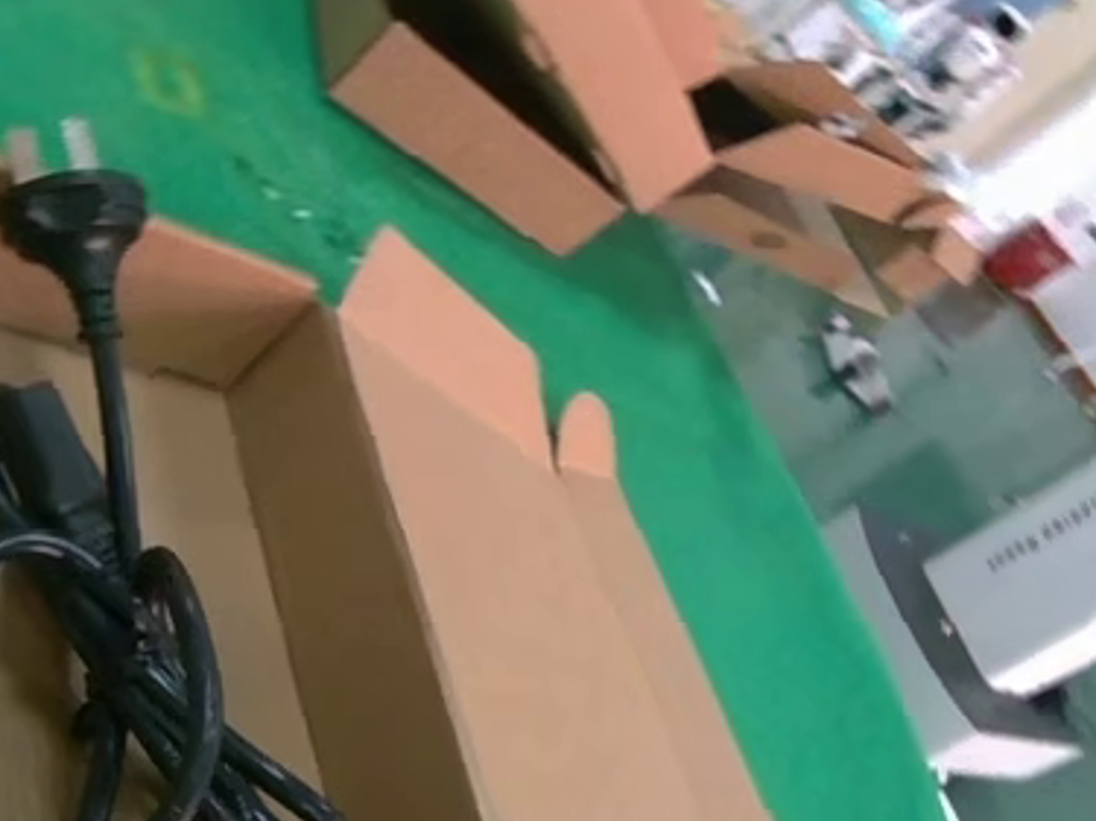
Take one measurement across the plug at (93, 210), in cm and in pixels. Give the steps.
Real size: about 3.3 cm
Endpoints: (30, 262), (132, 179)
Size in the image = sqrt((132 - 30)^2 + (262 - 179)^2) = 132 px
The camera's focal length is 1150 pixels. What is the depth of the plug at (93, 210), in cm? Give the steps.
Distance = focal length * real size / size in the image = 1150 * 3.3 / 132 = 28.8 cm
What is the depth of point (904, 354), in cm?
479.9
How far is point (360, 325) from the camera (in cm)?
38.6
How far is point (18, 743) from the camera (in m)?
0.262
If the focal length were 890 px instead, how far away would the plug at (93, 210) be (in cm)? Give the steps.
Distance = focal length * real size / size in the image = 890 * 3.3 / 132 = 22.2 cm
